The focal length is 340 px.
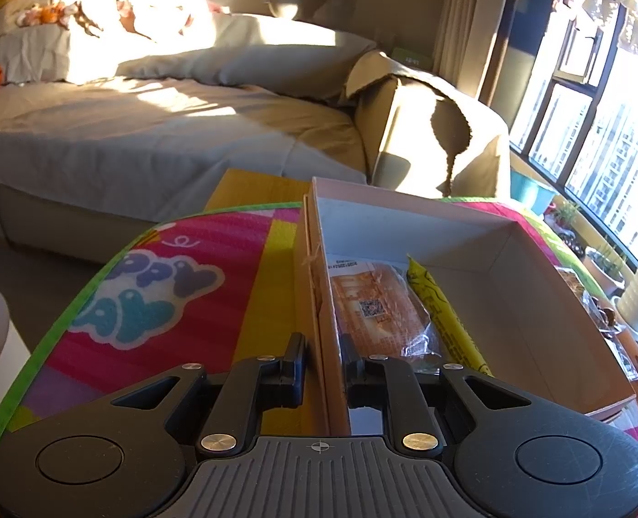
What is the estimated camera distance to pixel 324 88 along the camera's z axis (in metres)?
1.08

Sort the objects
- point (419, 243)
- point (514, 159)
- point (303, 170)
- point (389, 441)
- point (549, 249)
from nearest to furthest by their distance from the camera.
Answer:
point (389, 441) < point (419, 243) < point (549, 249) < point (303, 170) < point (514, 159)

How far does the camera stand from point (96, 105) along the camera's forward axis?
2.348ft

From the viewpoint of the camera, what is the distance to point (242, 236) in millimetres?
272

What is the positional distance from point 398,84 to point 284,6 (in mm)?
816

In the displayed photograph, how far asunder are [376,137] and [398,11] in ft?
2.70

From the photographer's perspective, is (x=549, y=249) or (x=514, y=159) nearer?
(x=549, y=249)

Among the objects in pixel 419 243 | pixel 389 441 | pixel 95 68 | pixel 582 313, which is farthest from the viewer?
pixel 95 68

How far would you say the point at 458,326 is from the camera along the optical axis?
20.6cm

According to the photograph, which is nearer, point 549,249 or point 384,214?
point 384,214

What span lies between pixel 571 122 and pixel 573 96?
0.26 m

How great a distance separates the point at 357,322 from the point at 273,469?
14.0 centimetres

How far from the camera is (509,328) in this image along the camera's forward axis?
0.823ft

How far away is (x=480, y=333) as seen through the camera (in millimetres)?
241

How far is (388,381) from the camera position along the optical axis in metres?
0.08

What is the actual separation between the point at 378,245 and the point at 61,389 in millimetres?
239

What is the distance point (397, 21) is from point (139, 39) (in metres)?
0.98

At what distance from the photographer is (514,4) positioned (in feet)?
2.22

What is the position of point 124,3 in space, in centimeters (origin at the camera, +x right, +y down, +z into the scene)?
(-72.4, -95.5, 84.7)

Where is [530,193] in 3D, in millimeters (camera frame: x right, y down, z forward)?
(850, -265, 1170)

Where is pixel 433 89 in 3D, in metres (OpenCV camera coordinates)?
(0.221, -0.328, 0.576)

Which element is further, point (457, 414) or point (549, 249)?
point (549, 249)

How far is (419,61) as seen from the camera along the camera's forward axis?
3.419ft
